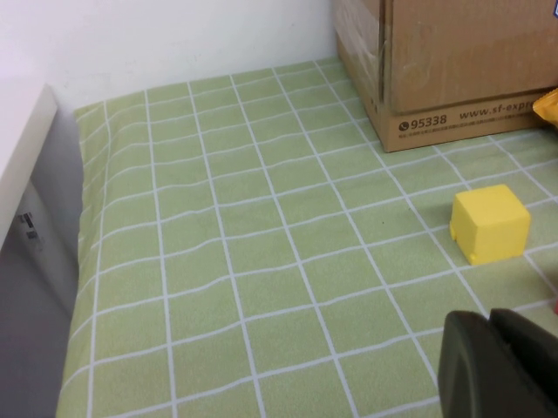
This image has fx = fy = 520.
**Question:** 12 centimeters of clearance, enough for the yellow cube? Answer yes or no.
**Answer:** Yes.

